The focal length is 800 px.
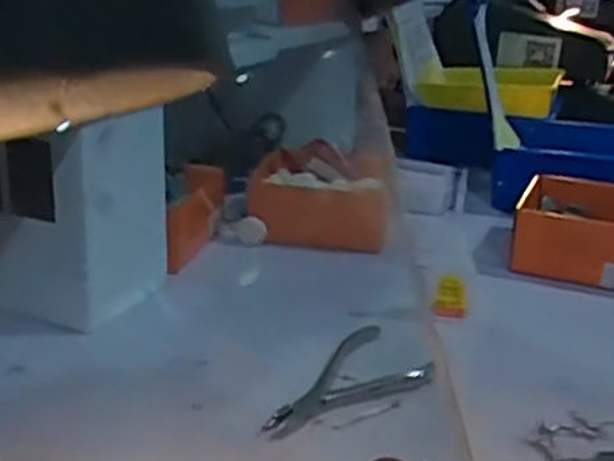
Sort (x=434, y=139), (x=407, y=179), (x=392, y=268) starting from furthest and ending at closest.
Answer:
1. (x=434, y=139)
2. (x=407, y=179)
3. (x=392, y=268)

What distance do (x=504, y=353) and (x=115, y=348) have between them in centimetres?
24.6

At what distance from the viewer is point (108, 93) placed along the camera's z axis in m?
0.739

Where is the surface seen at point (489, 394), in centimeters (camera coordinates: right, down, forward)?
(10.5, 9.4, 46.6)

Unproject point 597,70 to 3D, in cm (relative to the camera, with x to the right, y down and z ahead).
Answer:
(44.0, -24.2, 120.6)

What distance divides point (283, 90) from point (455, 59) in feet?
1.178

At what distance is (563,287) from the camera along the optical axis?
627 millimetres

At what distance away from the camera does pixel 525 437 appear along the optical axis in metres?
0.431

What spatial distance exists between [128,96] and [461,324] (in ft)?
1.226

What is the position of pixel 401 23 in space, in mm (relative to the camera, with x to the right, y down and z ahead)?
(121, -263, 1014)

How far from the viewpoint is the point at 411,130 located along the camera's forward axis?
1093 mm

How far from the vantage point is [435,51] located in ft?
3.703

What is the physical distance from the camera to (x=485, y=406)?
0.454 metres

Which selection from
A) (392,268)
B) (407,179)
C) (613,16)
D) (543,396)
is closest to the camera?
(543,396)

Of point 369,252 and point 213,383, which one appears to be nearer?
point 213,383

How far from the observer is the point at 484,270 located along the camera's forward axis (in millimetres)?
642

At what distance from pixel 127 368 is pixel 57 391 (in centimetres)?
4.6

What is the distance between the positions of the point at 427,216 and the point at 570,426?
0.363m

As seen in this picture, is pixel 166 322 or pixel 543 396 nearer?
pixel 543 396

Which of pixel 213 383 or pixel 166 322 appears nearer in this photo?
pixel 213 383

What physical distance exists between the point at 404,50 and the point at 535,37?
221mm

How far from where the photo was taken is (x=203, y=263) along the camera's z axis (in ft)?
2.090

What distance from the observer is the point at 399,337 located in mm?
526
